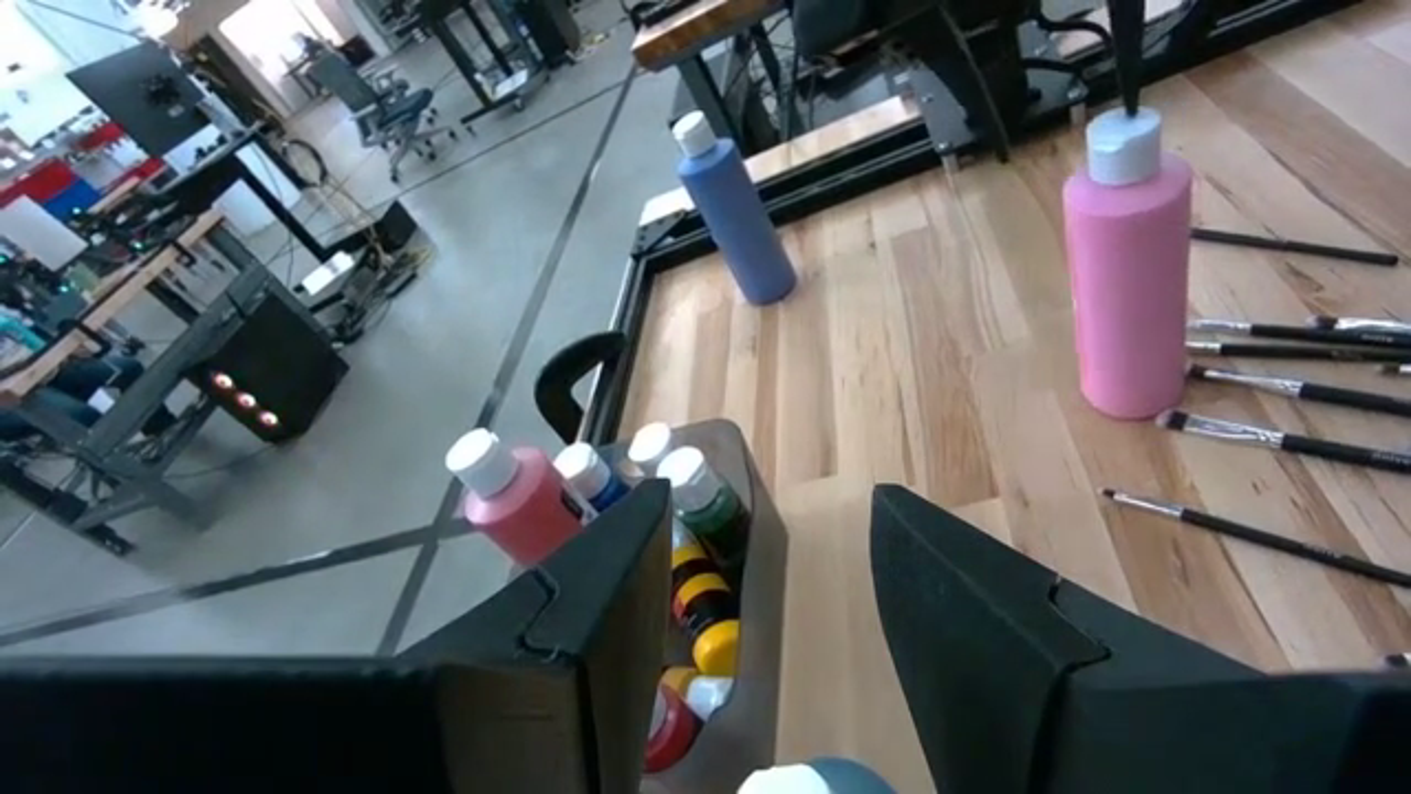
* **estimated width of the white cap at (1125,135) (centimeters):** 2.8
